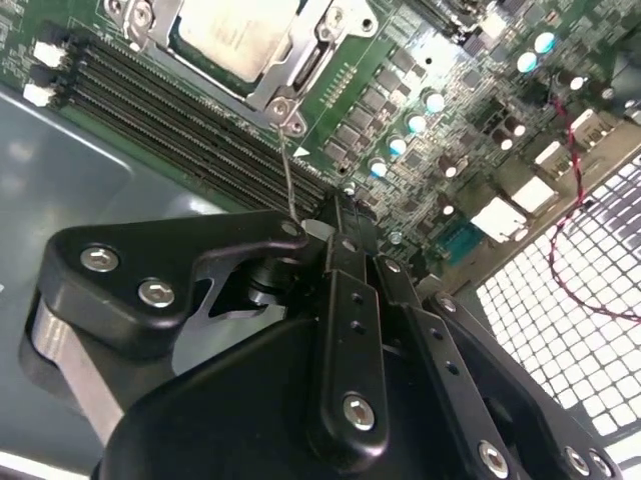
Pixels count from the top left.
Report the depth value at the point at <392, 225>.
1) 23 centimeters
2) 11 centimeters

1) 23 centimeters

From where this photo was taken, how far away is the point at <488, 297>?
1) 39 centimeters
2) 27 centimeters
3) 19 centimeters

3) 19 centimeters

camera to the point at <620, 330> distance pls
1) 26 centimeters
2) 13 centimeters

2) 13 centimeters

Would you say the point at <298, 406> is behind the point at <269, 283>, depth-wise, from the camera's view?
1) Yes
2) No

2) No

